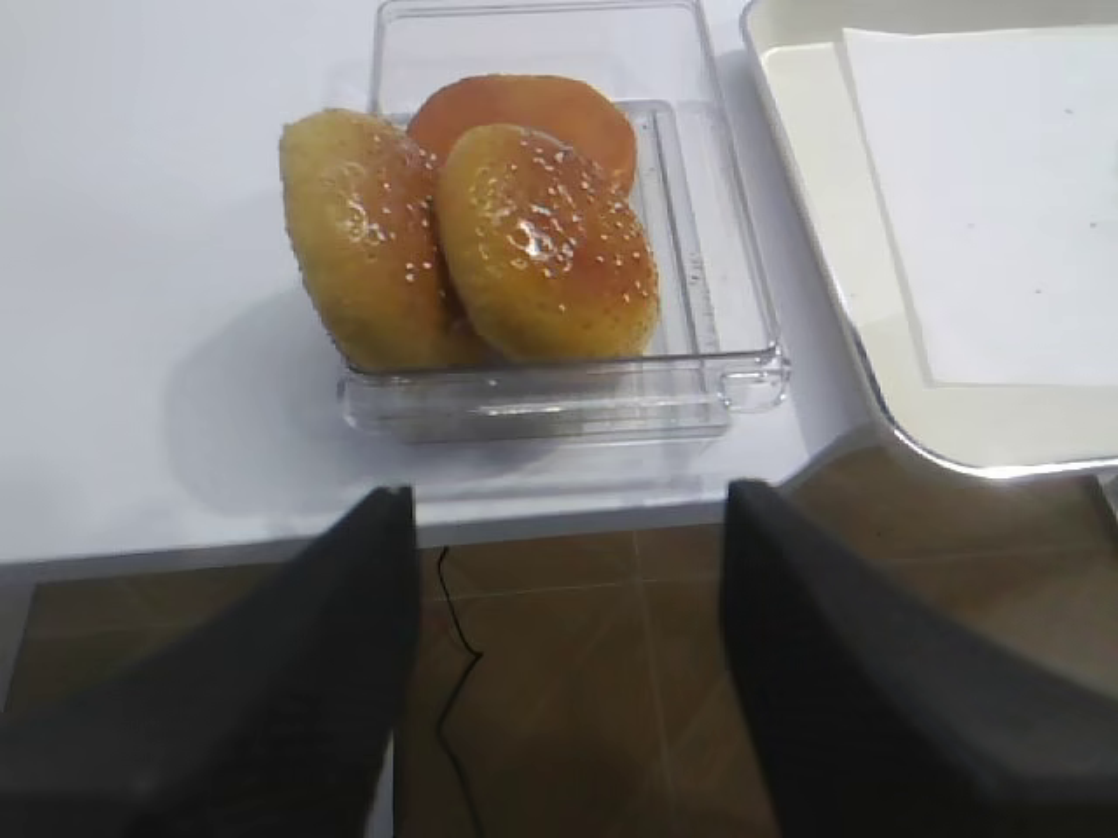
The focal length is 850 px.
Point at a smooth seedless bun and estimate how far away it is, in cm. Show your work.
Location: (523, 109)
Opposite edges: (424, 104), (632, 141)
Apparent size = sqrt((632 - 424)^2 + (141 - 104)^2) = 211 px
True size ≈ 8.8 cm
Distance = focal length * true size / apparent size = 850 * 8.8 / 211 = 35.5 cm
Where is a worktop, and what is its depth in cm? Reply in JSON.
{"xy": [156, 210], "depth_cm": 36.2}
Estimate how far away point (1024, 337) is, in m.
0.317
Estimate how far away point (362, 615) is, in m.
0.094
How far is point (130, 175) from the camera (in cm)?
37.3
